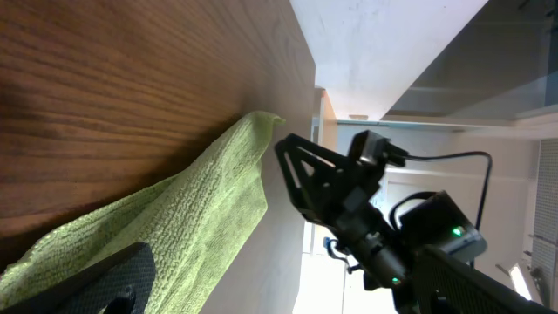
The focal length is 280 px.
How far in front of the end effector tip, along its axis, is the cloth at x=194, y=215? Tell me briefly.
Still 8.6cm.
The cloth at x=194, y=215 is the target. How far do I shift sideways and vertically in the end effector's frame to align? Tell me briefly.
Go 5.9cm left and 4.8cm down.
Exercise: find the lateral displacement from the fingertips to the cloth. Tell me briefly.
About 5.9cm left, I think.
